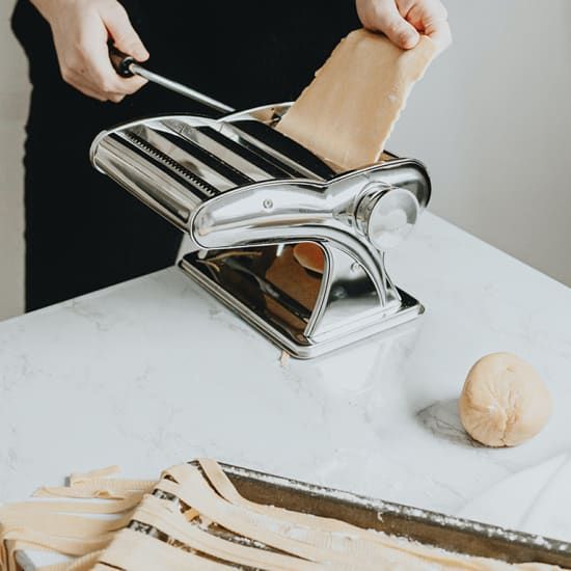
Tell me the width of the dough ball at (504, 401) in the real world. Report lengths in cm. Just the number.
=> 5.9
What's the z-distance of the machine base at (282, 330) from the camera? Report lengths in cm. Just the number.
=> 99.6
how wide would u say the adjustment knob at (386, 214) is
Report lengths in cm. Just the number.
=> 4.4
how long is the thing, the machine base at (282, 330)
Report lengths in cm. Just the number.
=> 17.1
